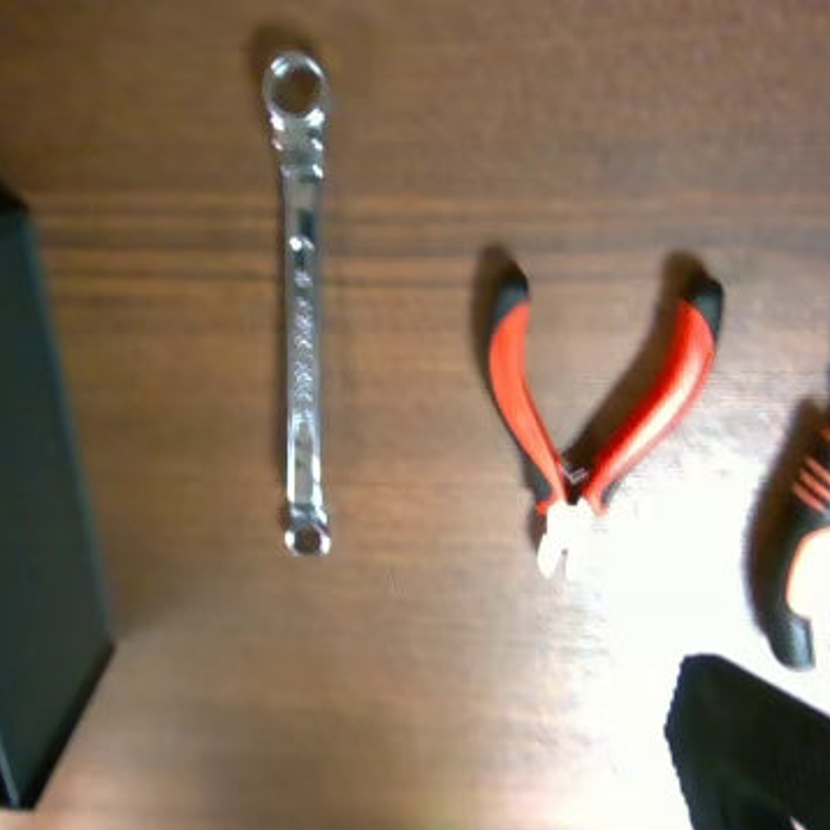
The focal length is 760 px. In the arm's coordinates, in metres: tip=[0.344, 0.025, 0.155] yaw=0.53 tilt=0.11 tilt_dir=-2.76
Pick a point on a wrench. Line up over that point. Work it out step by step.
Wrench: at (302, 302)
Going straight down, the gripper lands at: (364, 322)
Error right in the picture ≈ -0.020 m
Error up in the picture ≈ 0.006 m
Picture right, in the arm's axes = (cos(yaw), sin(yaw)) = (cos(0.53), sin(0.53)) = (0.863, 0.506)
Picture up, in the arm's axes = (-sin(yaw), cos(yaw)) = (-0.506, 0.863)
Move = error right × picture right + error up × picture up = -0.020 × (0.863, 0.506) + 0.006 × (-0.506, 0.863) = (-0.020, -0.005) m
Target = tip + move = (0.344, 0.025) + (-0.020, -0.005) = (0.324, 0.020) m
Length of the move = √((-0.020)² + (-0.005)²) = 0.021 m
Lined up already (within 0.02 m)? 0.021 ≥ 0.02, so no
